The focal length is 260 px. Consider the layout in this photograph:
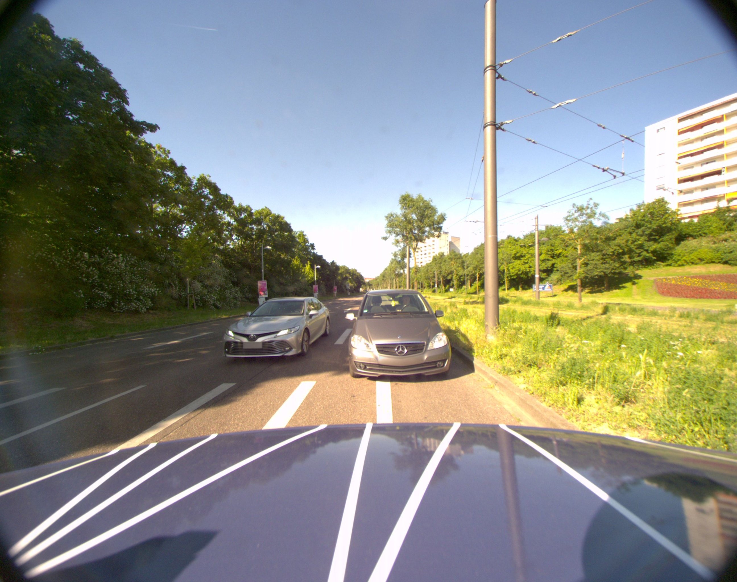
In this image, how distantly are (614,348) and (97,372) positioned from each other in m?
11.5

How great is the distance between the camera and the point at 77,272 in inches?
524

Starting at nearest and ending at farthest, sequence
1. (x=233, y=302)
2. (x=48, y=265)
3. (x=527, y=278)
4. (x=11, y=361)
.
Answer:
(x=11, y=361)
(x=48, y=265)
(x=233, y=302)
(x=527, y=278)

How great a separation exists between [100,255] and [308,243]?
137ft

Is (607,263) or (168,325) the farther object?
(607,263)

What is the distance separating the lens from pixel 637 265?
37.3 meters

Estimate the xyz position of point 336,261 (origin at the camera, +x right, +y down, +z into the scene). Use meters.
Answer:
(-9.71, -9.44, 75.50)

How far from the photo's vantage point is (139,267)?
57.8 feet

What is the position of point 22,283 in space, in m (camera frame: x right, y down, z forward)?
(-15.07, -0.44, 11.23)

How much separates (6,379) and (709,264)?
189 ft

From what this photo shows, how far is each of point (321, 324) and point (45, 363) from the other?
7476 millimetres

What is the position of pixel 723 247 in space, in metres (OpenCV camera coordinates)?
(42.78, -5.66, 31.33)

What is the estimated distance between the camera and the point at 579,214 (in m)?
19.3

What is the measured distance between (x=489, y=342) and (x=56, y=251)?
21.9 metres

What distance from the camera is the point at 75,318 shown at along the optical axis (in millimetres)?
11735

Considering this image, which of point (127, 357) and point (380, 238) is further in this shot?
point (380, 238)

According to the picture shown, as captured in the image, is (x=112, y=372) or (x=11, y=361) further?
(x=11, y=361)

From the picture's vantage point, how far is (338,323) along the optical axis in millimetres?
13930

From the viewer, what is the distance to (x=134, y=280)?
15.9 meters

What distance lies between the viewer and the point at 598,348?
5.24 metres

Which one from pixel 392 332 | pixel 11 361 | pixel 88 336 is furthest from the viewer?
pixel 88 336

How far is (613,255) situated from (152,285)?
48.7 metres

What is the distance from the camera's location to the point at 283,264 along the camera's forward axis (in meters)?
29.4
